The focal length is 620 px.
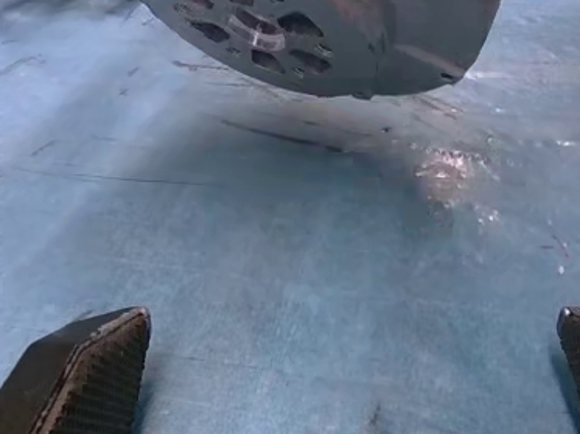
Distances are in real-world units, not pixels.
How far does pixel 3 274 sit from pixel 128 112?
71 millimetres

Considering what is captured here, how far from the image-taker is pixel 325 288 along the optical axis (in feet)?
0.41

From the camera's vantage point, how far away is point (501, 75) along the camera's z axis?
0.20 metres

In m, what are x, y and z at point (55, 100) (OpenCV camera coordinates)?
(-0.073, -0.036, 0.193)

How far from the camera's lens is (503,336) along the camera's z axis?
11.1 centimetres

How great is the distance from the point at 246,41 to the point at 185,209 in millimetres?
42

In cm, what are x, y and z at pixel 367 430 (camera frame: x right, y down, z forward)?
(1.3, 3.5, 9.7)

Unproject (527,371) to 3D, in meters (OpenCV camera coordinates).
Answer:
(0.043, 0.028, 0.105)

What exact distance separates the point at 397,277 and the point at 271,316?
2.8 cm

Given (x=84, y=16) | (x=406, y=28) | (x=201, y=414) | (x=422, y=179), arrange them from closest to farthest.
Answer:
(x=201, y=414)
(x=406, y=28)
(x=422, y=179)
(x=84, y=16)

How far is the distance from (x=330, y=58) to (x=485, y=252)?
0.06 m

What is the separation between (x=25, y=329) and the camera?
11.7cm

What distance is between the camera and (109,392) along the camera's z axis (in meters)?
0.08

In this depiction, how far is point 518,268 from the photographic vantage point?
0.414 ft

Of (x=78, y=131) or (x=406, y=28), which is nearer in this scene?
(x=406, y=28)

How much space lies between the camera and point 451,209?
14.3 centimetres

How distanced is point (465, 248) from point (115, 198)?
84mm

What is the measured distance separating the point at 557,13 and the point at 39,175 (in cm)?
20.0

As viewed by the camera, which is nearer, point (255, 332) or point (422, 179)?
point (255, 332)

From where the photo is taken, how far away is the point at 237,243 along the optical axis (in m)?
0.14

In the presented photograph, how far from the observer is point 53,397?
0.07 m

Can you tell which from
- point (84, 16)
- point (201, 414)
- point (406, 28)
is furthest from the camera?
point (84, 16)
